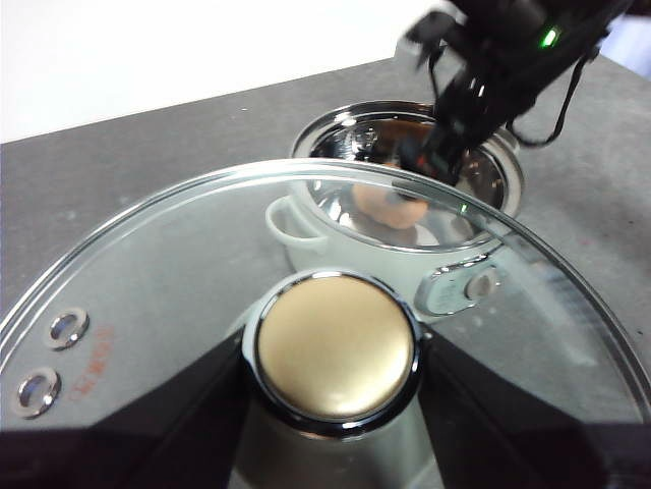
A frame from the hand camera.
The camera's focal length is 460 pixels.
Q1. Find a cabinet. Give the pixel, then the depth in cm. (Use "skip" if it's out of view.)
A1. skip

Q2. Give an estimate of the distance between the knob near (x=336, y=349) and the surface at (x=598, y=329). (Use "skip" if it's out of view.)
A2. Roughly 11.7 cm.

